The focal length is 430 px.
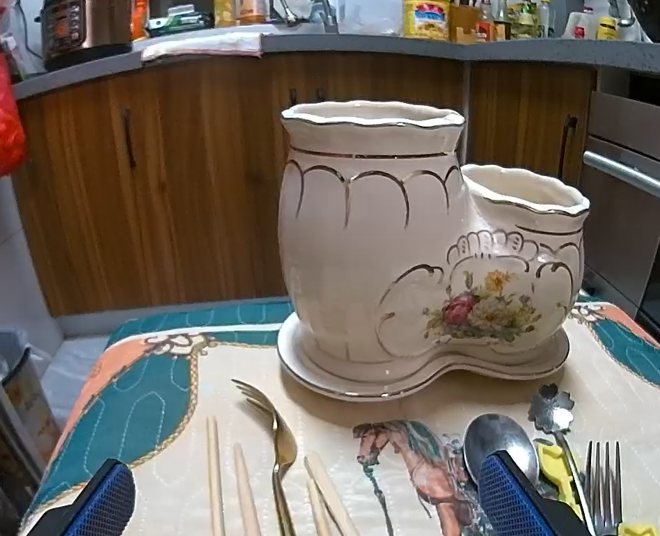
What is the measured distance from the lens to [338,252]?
18.0 centimetres

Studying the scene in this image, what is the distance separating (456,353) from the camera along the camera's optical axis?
234 mm

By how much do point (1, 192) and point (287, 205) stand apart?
1.06 m

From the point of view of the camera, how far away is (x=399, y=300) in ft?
0.61

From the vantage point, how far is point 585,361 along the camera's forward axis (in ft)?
0.85

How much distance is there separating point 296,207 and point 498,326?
0.12 m

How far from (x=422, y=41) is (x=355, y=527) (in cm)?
103.2

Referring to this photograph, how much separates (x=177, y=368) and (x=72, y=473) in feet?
0.31

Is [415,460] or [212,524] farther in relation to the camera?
[415,460]

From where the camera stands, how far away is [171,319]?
1.001 ft

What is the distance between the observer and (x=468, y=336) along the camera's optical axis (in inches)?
8.76

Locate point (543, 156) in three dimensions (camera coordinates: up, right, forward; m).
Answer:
(0.224, 0.399, 0.724)

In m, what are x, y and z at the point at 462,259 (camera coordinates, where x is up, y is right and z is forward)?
(0.005, 0.061, 0.192)

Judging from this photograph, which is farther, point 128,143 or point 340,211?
point 128,143

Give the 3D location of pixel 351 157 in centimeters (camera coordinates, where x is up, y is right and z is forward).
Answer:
(4.5, 0.9, 16.9)

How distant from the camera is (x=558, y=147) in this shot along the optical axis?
674mm

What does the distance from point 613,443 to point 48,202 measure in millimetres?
1219

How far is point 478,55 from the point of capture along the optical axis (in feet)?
2.85

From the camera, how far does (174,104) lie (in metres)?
0.93

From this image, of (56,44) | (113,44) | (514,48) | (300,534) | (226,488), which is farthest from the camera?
(113,44)

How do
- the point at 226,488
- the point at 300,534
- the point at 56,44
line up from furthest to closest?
the point at 56,44, the point at 226,488, the point at 300,534

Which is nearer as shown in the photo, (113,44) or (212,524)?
(212,524)

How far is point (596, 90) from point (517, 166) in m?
0.28
